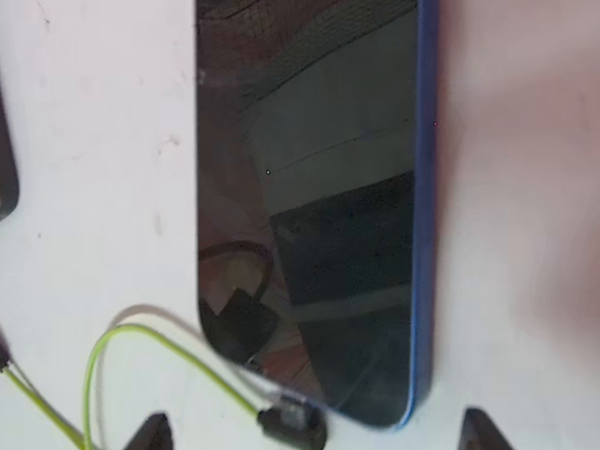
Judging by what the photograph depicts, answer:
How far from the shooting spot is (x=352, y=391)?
0.483 feet

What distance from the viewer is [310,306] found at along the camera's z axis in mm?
152

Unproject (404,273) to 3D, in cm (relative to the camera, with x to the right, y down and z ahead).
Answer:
(2.4, 0.9, 13.2)

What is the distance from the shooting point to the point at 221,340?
0.579 feet

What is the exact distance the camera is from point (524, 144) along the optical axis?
0.380 feet

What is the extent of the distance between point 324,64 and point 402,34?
0.023 m

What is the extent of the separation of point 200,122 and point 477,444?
111 mm

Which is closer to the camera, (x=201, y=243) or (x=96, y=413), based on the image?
(x=201, y=243)

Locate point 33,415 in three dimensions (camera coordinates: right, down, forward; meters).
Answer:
(-0.120, 0.077, 0.278)

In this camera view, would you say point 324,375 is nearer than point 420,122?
No

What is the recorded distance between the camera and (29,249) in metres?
0.261

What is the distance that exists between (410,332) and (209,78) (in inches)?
3.40

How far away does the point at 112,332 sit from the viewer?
223 mm

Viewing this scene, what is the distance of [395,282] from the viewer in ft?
0.438

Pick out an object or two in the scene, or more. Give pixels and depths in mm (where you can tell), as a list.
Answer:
- angled black plug [292,426]: 165 mm
- thin yellow-green earphone cable [86,409]
- blue-rimmed phone [308,71]: 140 mm

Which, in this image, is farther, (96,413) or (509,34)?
(96,413)

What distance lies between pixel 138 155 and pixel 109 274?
0.047 m

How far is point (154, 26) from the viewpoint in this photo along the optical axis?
0.186 meters
